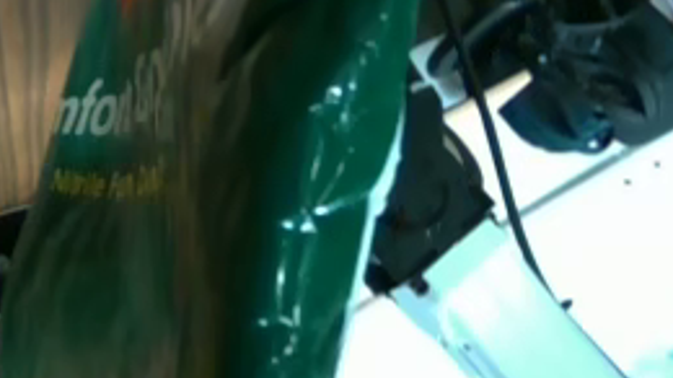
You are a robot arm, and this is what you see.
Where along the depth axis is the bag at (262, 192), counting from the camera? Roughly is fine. 65 mm.
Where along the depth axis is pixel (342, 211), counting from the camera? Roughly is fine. 66 mm.
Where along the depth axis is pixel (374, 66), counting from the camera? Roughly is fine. 67 mm.
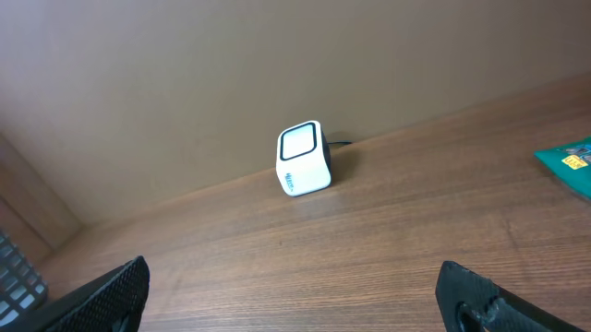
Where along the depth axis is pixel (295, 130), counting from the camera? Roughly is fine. 579 mm.
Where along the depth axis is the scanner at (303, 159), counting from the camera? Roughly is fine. 509 mm.
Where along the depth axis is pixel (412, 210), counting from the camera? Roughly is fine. 380 mm.
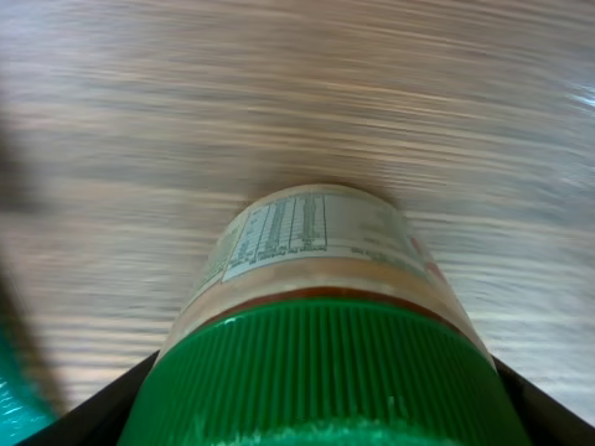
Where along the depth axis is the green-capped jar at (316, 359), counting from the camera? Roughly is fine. 54 mm.
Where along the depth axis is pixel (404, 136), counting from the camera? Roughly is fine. 111 mm.
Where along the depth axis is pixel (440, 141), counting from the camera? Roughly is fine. 111 mm.
